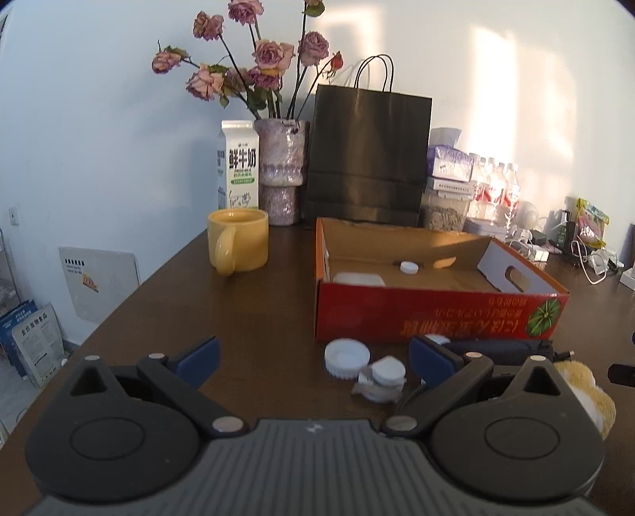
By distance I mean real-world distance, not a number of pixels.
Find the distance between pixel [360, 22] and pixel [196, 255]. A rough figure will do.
0.68 metres
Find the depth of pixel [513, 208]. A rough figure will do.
0.68 metres
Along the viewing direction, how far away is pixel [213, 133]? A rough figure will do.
0.69 metres
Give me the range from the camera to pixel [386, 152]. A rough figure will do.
0.59 metres
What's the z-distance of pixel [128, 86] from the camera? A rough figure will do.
0.63 metres
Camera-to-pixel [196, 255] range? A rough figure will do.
0.48 metres
